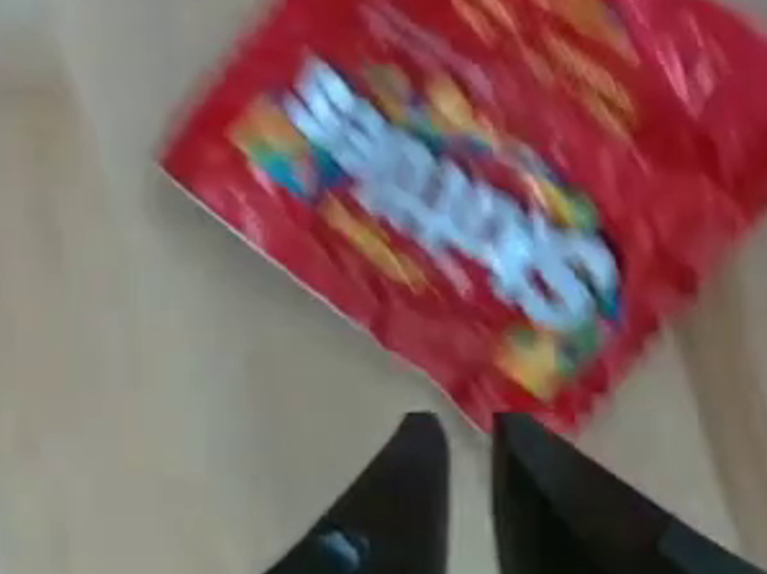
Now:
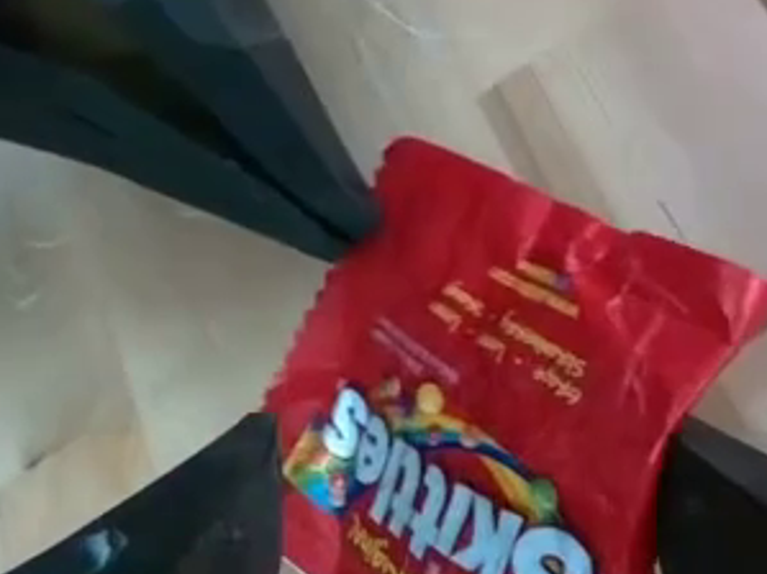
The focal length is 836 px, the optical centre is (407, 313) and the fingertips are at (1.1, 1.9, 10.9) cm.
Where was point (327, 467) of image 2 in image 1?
[293, 146]
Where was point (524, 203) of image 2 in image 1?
out of view
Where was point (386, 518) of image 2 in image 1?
[381, 208]
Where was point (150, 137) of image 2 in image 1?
out of view
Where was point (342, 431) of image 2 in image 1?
[316, 113]
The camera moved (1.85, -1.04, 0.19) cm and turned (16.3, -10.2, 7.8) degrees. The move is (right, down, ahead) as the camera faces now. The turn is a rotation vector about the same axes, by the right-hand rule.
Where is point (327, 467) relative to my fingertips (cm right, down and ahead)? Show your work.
Same point in image 1: (293, 146)
Lens distortion: small
Corrected for the turn = (293, 146) rotated by (-16.3, 10.2, -7.8) degrees = (439, 393)
Parallax in x = 439 - 327 = 112 px
Pixels from centre = 439 - 407 = 32 px
Depth = (focal length * move right - pixels from centre * move ahead) / parallax = (836 * 1.85 - 32 * 0.19) / 112 = (1546.6 - 6.08) / 112 = 1540.52 / 112 = 13.8 cm
Right of the camera = (x - centre x) * depth / focal length = (327 - 407) * 13.8 / 836 = -1.3 cm
Down from the camera = (y - centre y) * depth / focal length = (467 - 313) * 13.8 / 836 = 2.5 cm
From the fingertips = (right, down, depth) - fingertips = (-1.3, 2.5, 13.8) - (1.1, 1.9, 10.9) = (-2.4, 0.6, 2.9) cm
Between the fingers? no
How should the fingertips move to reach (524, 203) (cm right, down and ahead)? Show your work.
Same point in image 1: out of view, so can't triangulate
Depth by eye: about 12.8 cm
Right of the camera = (x - centre x) * depth / focal length = (524 - 407) * 12.8 / 836 = 1.8 cm
Down from the camera = (y - centre y) * depth / focal length = (203 - 313) * 12.8 / 836 = -1.7 cm
From the fingertips = (right, down, depth) - fingertips = (1.8, -1.7, 12.8) - (1.1, 1.9, 10.9) = (0.7, -3.6, 1.9) cm
Between the fingers? no
